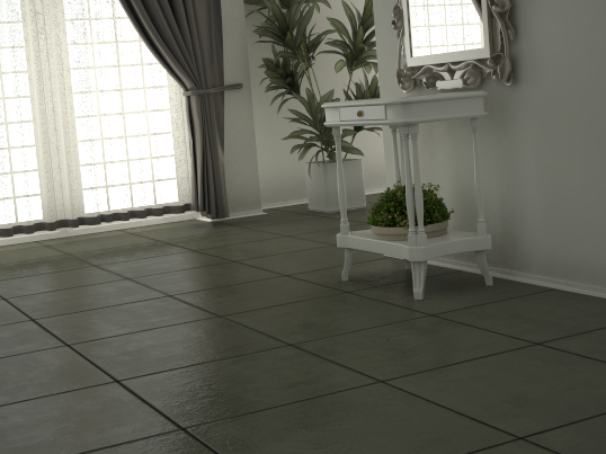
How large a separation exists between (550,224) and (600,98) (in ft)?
1.92

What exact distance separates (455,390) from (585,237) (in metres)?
1.30

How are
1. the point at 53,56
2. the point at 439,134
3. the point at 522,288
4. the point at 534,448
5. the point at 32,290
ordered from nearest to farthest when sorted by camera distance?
the point at 534,448 < the point at 522,288 < the point at 439,134 < the point at 32,290 < the point at 53,56

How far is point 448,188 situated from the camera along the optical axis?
456 centimetres

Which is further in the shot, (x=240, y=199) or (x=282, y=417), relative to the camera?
(x=240, y=199)

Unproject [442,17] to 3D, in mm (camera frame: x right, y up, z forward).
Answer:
(609, 917, 4319)

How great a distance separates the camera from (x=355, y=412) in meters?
2.65

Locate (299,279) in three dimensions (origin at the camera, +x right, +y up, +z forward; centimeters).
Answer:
(-2, -24, 461)

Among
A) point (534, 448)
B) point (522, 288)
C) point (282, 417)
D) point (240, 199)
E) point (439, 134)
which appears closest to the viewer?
point (534, 448)

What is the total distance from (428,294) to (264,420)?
1.55m

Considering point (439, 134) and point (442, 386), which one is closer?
point (442, 386)

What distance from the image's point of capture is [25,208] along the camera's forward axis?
21.2 feet

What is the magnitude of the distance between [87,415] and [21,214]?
12.9 ft

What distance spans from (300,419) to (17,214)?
4367mm

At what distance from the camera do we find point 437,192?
15.2ft

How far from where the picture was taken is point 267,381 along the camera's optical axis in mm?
3012

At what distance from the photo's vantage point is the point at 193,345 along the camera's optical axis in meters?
3.54

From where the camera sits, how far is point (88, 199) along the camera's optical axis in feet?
21.9

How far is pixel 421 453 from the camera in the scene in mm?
2322

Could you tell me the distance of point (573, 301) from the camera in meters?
3.72

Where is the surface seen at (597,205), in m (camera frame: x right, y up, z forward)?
(1.11, 0.08, 3.74)

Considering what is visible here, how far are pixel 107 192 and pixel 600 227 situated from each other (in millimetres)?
3882

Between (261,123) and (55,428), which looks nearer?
(55,428)
